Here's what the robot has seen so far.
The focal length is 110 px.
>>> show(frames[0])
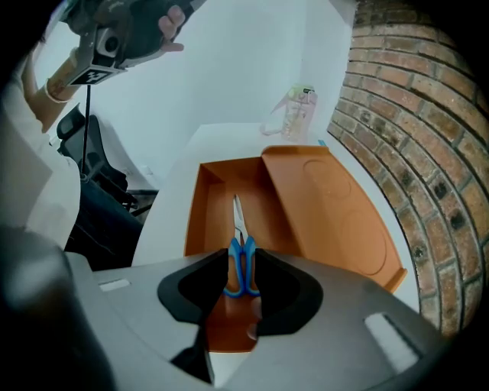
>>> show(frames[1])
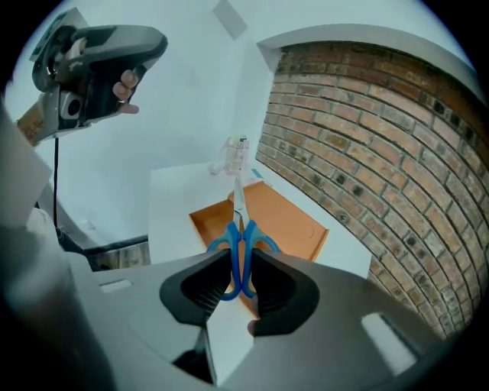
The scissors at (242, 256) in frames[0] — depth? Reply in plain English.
Somewhere near 14.8cm.

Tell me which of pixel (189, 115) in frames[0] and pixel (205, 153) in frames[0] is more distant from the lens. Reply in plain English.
Pixel (189, 115) in frames[0] is more distant.

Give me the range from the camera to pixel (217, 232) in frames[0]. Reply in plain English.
About 17.3cm.

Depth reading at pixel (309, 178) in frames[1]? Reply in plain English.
Depth: 48.3cm.

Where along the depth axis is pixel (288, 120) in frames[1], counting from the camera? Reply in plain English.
Pixel (288, 120) in frames[1] sits about 48.9cm away.

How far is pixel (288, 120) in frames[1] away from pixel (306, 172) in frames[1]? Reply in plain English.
It comes to 27.6cm.

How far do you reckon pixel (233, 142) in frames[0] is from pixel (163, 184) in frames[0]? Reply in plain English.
Around 23.3cm, point to point.

